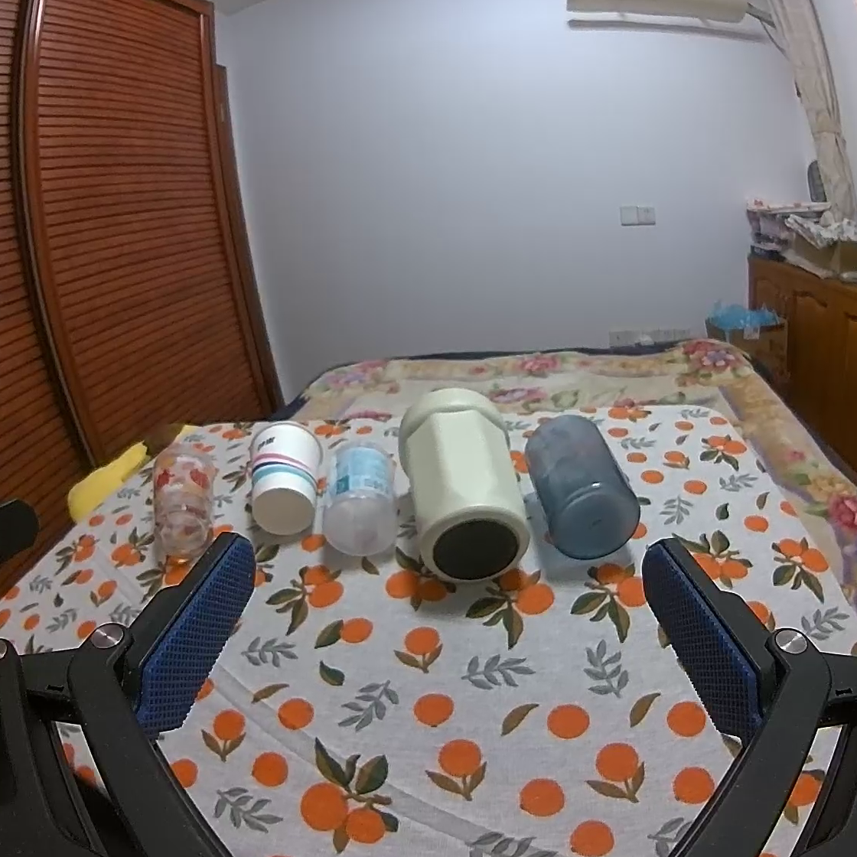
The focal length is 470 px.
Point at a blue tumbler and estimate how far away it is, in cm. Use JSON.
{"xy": [586, 497], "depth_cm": 28.2}
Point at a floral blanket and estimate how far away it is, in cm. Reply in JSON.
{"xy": [727, 383], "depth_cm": 111.1}
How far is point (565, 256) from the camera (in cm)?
213.7
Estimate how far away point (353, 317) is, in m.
2.406
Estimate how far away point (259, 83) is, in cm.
194.8
